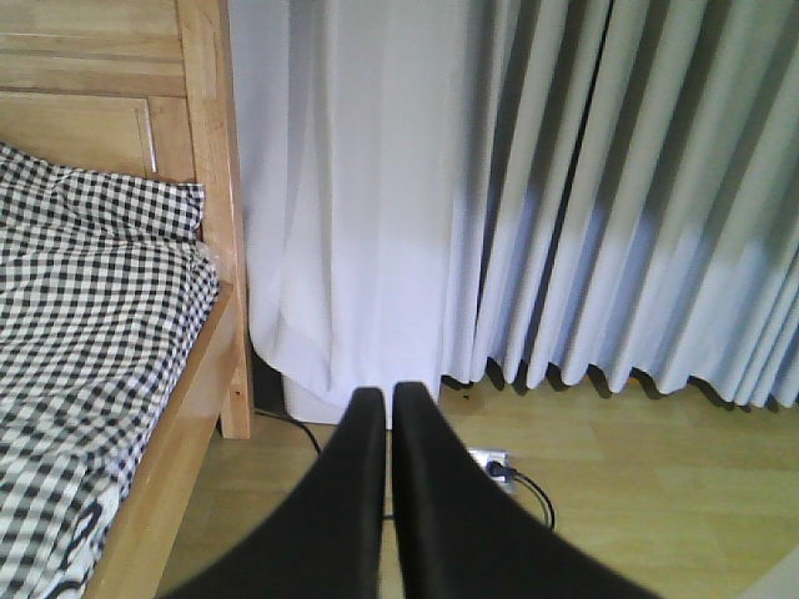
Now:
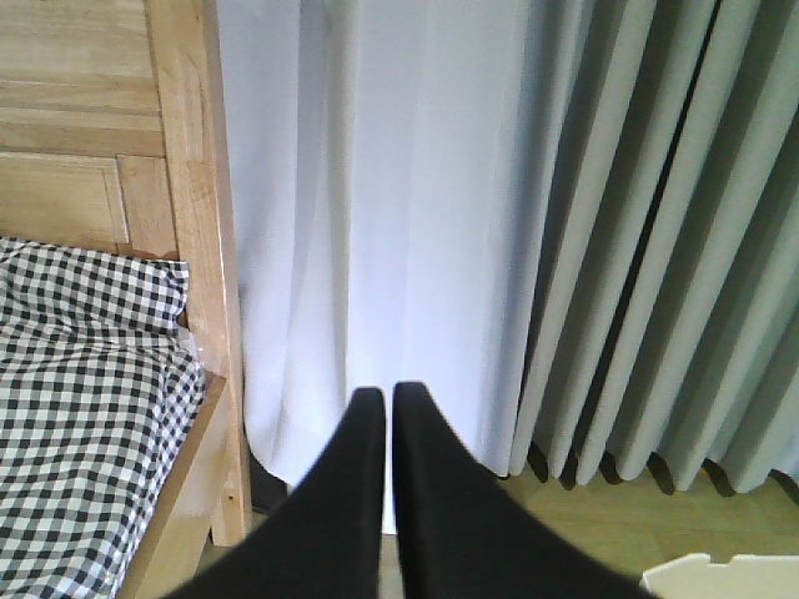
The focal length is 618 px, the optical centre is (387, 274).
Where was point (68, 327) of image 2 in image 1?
[110, 233]
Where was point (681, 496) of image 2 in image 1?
[616, 398]
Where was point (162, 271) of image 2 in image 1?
[183, 192]
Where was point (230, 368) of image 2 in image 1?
[237, 276]
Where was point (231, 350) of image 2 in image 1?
[238, 261]
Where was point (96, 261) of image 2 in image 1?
[131, 183]
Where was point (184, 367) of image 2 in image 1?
[202, 267]
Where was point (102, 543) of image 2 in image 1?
[156, 362]
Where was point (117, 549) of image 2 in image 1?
[166, 370]
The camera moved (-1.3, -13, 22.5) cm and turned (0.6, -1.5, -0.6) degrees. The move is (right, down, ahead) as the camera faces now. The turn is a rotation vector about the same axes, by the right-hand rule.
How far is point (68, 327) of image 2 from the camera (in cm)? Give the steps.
In image 1: (110, 233)
Lens distortion: small
Corrected for the turn = (110, 233) rotated by (-0.6, 1.5, 0.6) degrees = (130, 237)
Disparity in y = 237 - 327 = -90 px
Pixels from centre = 237 - 274 = -37 px
Depth = (focal length * move down - pixels from centre * move ahead) / disparity = (618 * (-13) - (-37) * 22.5) / (-90) = (-8034 - (-832.5)) / (-90) = -7201.5 / (-90) = 80.0 cm
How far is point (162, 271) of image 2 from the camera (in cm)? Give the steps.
In image 1: (183, 192)
Lens distortion: small
Corrected for the turn = (183, 192) rotated by (-0.6, 1.5, 0.6) degrees = (202, 197)
Disparity in y = 197 - 271 = -74 px
Pixels from centre = 197 - 274 = -77 px
Depth = (focal length * move down - pixels from centre * move ahead) / disparity = (618 * (-13) - (-77) * 22.5) / (-74) = (-8034 - (-1732.5)) / (-74) = -6301.5 / (-74) = 85.2 cm
